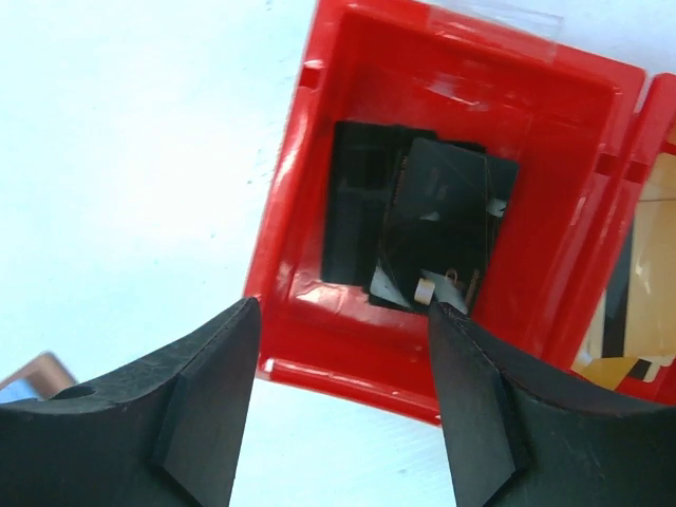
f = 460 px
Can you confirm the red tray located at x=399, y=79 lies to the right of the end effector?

Yes

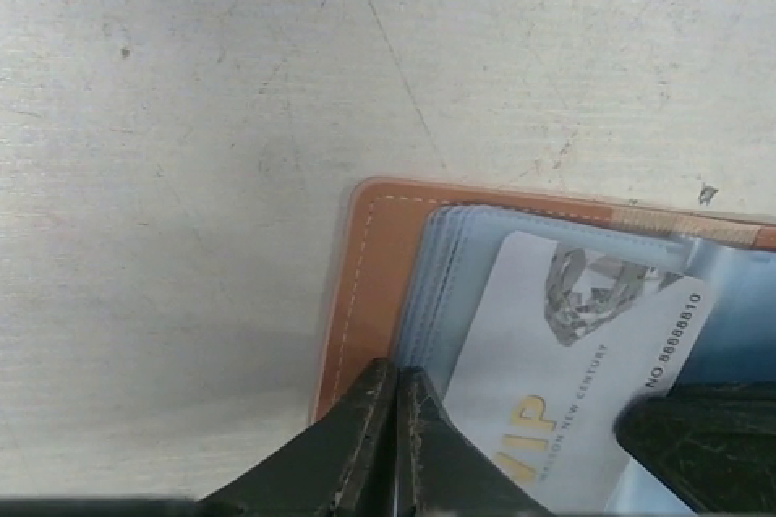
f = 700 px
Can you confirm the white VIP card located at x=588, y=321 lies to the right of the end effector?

Yes

